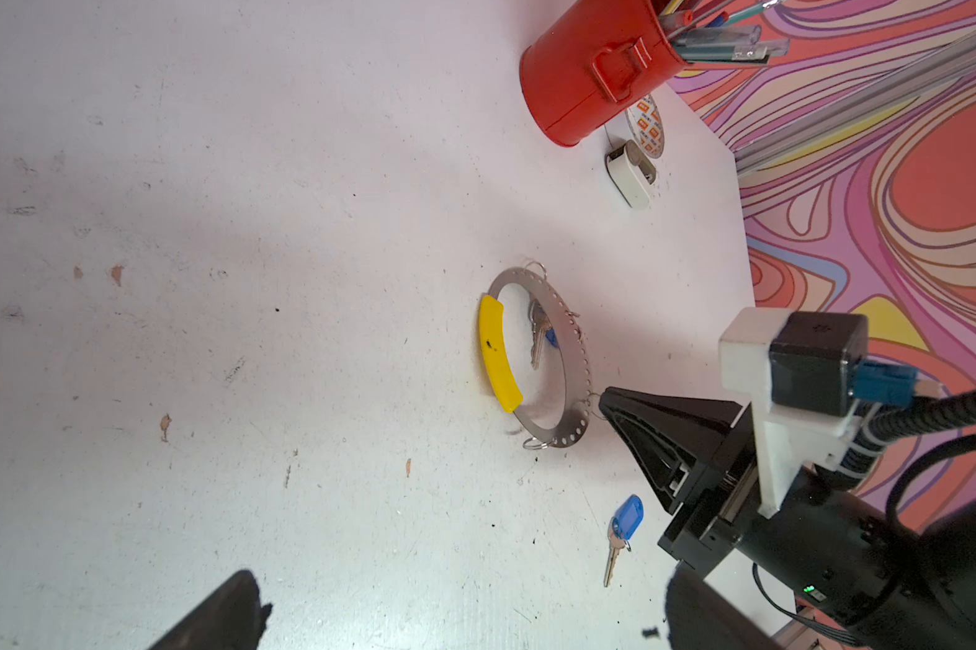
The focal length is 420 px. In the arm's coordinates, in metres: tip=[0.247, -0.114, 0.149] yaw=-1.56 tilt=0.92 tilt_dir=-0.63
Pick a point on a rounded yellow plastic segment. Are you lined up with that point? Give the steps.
Rounded yellow plastic segment: pixel (490, 321)
Going straight down, the gripper lands at: (277, 528)
Offset right in the image ≈ 0.130 m
Offset up in the image ≈ 0.121 m
Image right, in the arm's axes = (cos(yaw), sin(yaw)) = (cos(-1.56), sin(-1.56)) = (0.011, -1.000)
Image up, in the arm's axes = (-sin(yaw), cos(yaw)) = (1.000, 0.011)
Move = offset right × image right + offset up × image up = 0.130 × (0.011, -1.000) + 0.121 × (1.000, 0.011) = (0.122, -0.129) m
Goal = tip + move = (0.247, -0.114) + (0.122, -0.129) = (0.369, -0.243) m
Distance to move = √(0.122² + (-0.129)²) = 0.178 m
Lined up (within 0.02 m)? 0.178 ≥ 0.02, so no
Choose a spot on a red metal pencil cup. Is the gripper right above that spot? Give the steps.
Red metal pencil cup: pixel (602, 57)
Going straight down, the gripper lands at: (277, 528)
Offset right in the image ≈ 0.187 m
Offset up in the image ≈ 0.314 m
Image right, in the arm's axes = (cos(yaw), sin(yaw)) = (cos(-1.56), sin(-1.56)) = (0.011, -1.000)
Image up, in the arm's axes = (-sin(yaw), cos(yaw)) = (1.000, 0.011)
Move = offset right × image right + offset up × image up = 0.187 × (0.011, -1.000) + 0.314 × (1.000, 0.011) = (0.316, -0.184) m
Goal = tip + move = (0.247, -0.114) + (0.316, -0.184) = (0.563, -0.298) m
Distance to move = √(0.316² + (-0.184)²) = 0.366 m
Lined up (within 0.02 m)? 0.366 ≥ 0.02, so no
